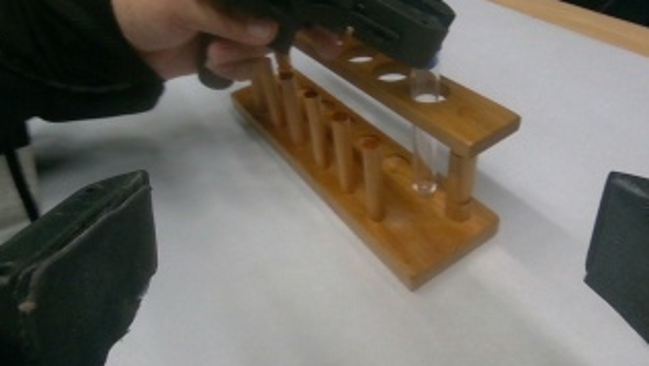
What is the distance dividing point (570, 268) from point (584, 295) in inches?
0.65

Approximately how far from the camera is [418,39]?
201 millimetres

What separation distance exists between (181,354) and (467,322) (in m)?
0.148

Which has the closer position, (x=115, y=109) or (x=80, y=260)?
(x=80, y=260)

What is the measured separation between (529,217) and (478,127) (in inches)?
3.85

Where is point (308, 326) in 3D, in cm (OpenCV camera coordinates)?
(-0.9, 7.5, 23.7)

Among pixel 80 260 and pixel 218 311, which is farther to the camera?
pixel 218 311

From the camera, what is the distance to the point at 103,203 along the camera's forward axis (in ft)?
0.244

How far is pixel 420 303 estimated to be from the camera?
0.786ft

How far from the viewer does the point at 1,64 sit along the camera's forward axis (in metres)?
0.258

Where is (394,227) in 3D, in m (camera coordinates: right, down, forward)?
(0.040, 0.026, 0.260)

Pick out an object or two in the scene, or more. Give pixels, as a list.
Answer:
- wooden rack (383, 158)

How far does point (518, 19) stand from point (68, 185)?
46.4cm

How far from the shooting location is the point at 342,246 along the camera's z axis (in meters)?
0.273

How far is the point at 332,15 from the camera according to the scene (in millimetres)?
194

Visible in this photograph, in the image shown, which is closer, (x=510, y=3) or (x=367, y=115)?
(x=367, y=115)

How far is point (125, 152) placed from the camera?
1.212 ft

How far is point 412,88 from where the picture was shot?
236 millimetres
